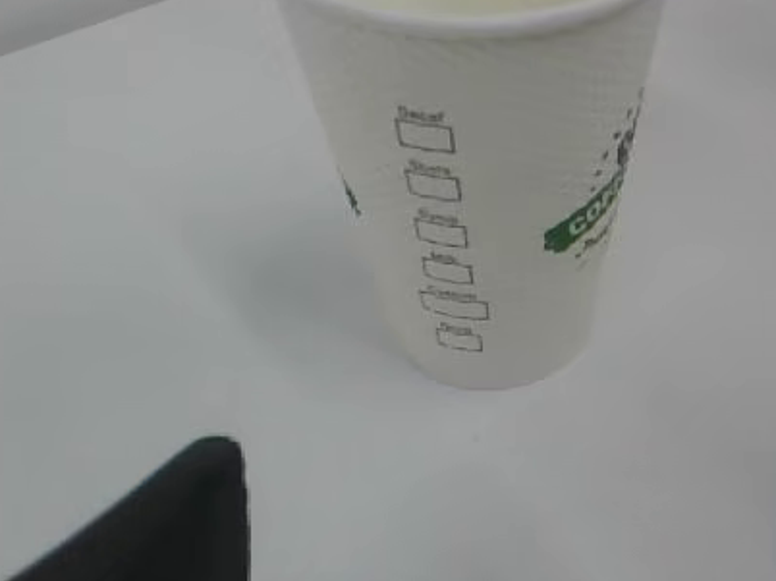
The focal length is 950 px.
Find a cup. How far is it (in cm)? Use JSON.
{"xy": [481, 114], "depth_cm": 17.9}
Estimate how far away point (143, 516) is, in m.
0.09
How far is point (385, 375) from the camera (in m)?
0.26
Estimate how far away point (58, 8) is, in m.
0.41
